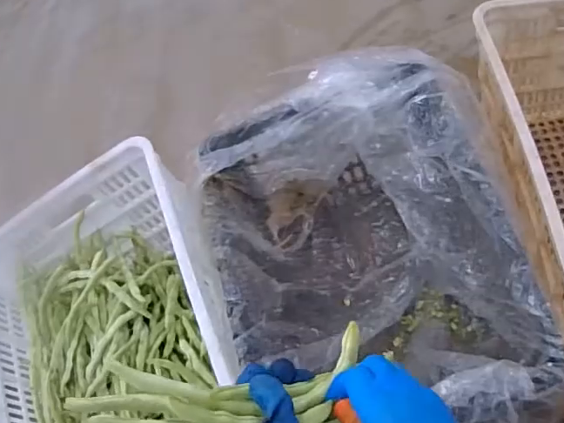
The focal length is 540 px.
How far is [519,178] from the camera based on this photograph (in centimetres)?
75.1

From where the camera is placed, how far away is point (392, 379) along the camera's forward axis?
35.9cm

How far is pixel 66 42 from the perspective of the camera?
182.8 cm

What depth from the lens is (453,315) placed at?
2.787 feet

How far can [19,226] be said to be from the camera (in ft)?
2.773

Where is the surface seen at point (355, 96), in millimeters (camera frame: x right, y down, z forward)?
(100, -165, 753)

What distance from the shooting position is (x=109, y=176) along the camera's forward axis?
34.36 inches

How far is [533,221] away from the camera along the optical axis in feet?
2.355

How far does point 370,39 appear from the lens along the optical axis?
1331 mm

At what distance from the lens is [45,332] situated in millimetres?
884
